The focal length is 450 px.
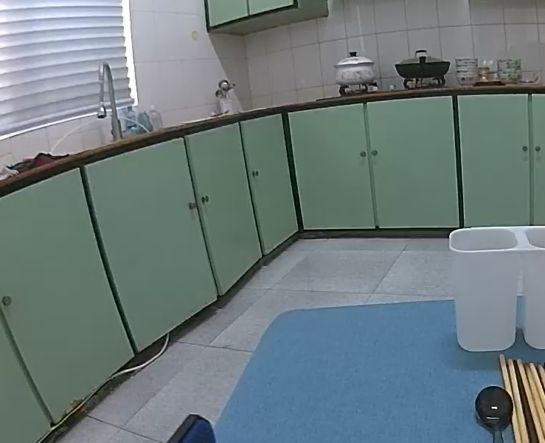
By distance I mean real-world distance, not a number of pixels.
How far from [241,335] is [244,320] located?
0.117 m

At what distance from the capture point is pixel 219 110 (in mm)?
2805

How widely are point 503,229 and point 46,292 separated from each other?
1.278 m

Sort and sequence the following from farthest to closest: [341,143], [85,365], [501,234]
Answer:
1. [341,143]
2. [85,365]
3. [501,234]

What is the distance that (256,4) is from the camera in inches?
99.48

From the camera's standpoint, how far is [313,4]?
257.8 centimetres

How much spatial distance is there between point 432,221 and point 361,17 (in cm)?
141.0

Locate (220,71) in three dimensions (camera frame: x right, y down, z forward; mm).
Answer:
(-384, -980, 2888)

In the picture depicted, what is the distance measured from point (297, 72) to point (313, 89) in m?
0.168

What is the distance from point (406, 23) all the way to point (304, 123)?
3.035 ft

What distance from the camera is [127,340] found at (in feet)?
5.041

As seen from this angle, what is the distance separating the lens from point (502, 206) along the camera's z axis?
2060 millimetres

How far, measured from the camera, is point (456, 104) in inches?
80.18

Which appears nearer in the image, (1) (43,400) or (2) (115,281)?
(1) (43,400)

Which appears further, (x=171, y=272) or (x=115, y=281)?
(x=171, y=272)

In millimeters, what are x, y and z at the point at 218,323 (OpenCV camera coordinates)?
(-228, 405, 1814)

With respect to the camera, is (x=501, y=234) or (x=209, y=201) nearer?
(x=501, y=234)

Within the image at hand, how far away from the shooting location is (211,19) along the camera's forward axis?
2708 mm

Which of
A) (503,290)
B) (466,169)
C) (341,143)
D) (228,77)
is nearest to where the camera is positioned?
(503,290)

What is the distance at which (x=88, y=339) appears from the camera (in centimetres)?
139.7

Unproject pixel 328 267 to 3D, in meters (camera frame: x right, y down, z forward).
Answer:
(0.271, 0.223, 2.175)

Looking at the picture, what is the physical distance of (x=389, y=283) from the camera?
186.9 cm

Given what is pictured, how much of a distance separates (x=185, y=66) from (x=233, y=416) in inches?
98.71
